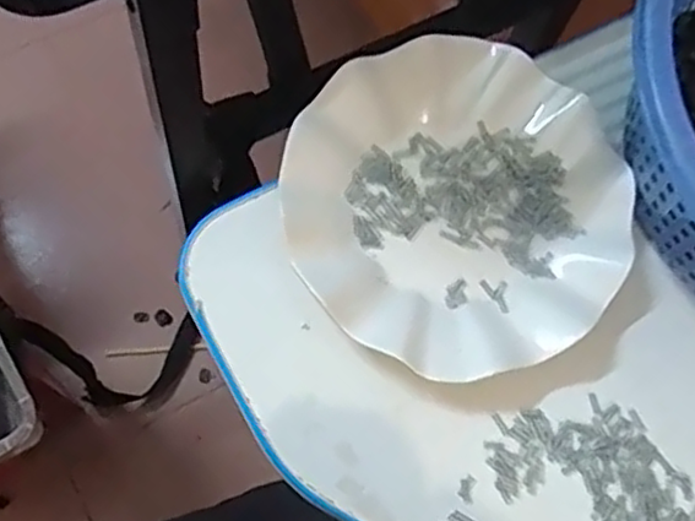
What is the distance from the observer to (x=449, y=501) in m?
0.386

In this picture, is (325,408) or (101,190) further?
(101,190)

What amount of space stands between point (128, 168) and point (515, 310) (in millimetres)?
1200

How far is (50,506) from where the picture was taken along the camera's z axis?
993mm

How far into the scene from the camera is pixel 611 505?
394 mm

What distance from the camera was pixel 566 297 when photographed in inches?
16.32

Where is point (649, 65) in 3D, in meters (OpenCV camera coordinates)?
(0.135, -0.087, 0.358)

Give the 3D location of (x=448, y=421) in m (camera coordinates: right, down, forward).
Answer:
(0.052, 0.083, 0.398)

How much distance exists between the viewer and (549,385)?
412 millimetres

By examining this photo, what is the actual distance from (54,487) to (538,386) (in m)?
0.802

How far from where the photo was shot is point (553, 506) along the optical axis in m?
0.391

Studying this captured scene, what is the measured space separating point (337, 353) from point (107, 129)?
3.750 ft

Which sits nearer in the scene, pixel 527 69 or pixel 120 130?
pixel 527 69

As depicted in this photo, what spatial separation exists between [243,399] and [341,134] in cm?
15.5

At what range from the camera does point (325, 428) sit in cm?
38.8

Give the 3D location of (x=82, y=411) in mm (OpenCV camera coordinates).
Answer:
(-362, 206, 1031)

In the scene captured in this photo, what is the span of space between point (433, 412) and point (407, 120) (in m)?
0.166

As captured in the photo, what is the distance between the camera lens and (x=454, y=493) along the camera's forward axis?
38.7 cm

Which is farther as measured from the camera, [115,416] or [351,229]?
[115,416]

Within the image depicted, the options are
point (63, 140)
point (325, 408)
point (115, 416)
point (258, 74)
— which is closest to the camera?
point (325, 408)

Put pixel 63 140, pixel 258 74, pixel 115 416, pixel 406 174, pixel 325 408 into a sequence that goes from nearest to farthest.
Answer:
pixel 325 408, pixel 406 174, pixel 258 74, pixel 115 416, pixel 63 140

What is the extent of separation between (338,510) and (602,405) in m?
0.150

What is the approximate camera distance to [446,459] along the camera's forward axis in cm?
39.2
